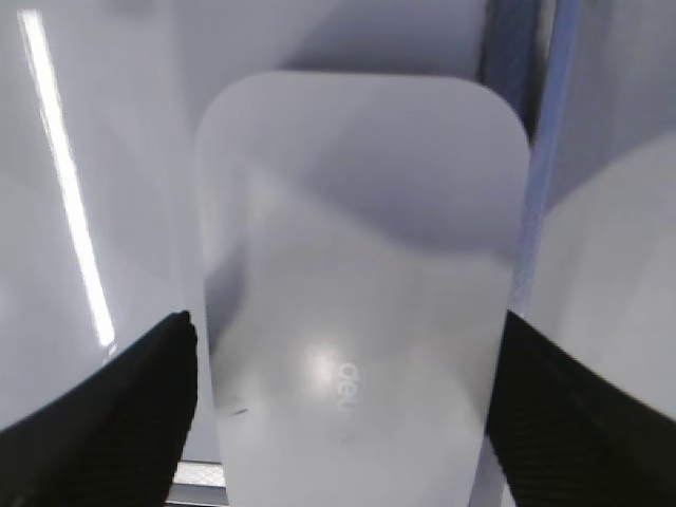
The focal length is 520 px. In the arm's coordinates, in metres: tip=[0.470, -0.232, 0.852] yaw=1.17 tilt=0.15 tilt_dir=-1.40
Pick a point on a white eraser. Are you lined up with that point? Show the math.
White eraser: pixel (359, 276)
Where the gripper would land: (335, 343)
Gap right in the picture ≈ 0.005 m
Gap up in the picture ≈ 0.024 m
Picture right, in the arm's axes = (cos(yaw), sin(yaw)) = (cos(1.17), sin(1.17)) = (0.390, 0.921)
Picture up, in the arm's axes = (-sin(yaw), cos(yaw)) = (-0.921, 0.390)
Move = gap right × picture right + gap up × picture up = 0.005 × (0.390, 0.921) + 0.024 × (-0.921, 0.390) = (-0.020, 0.014) m
Goal = tip + move = (0.470, -0.232) + (-0.020, 0.014) = (0.450, -0.218) m
Length of the move = √((-0.020)² + 0.014²) = 0.024 m
Lined up (within 0.02 m)? 0.024 ≥ 0.02, so no
